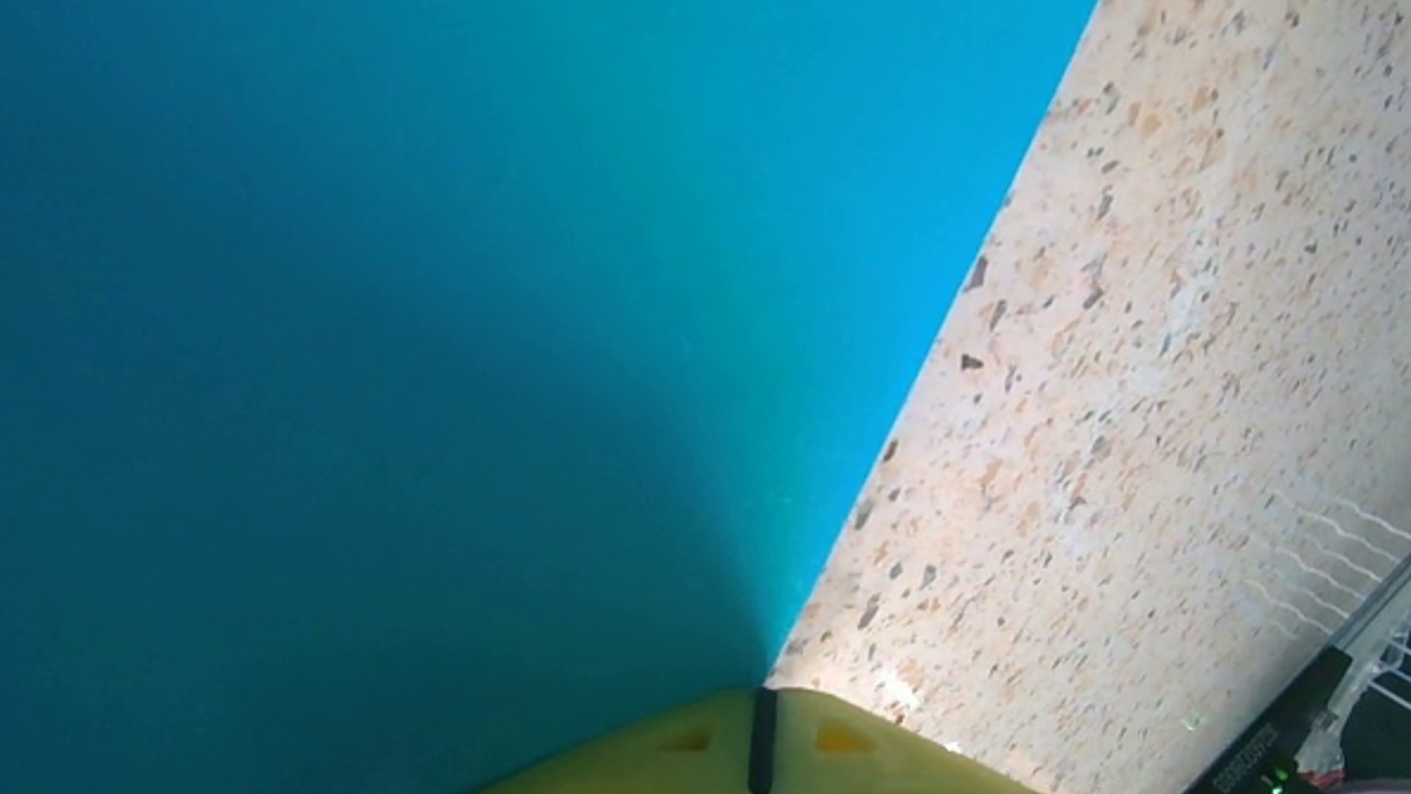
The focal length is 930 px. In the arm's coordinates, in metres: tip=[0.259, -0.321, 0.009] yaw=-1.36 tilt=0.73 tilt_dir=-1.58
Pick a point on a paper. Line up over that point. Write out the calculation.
Paper: at (466, 305)
Where the gripper would land: (746, 723)
Gap right in the picture: about -0.020 m
Gap up in the picture: about 0.055 m
Picture right, in the arm's axes = (cos(yaw), sin(yaw)) = (cos(-1.36), sin(-1.36)) = (0.209, -0.978)
Picture up, in the arm's axes = (-sin(yaw), cos(yaw)) = (0.978, 0.209)
Move = gap right * picture right + gap up * picture up = -0.020 * (0.209, -0.978) + 0.055 * (0.978, 0.209) = (0.050, 0.031) m
Target = tip + move = (0.259, -0.321) + (0.050, 0.031) = (0.309, -0.290) m
Length of the move = sqrt(0.050^2 + 0.031^2) = 0.059 m
Lined up to begin with (within 0.02 m)? 0.059 >= 0.02, so no
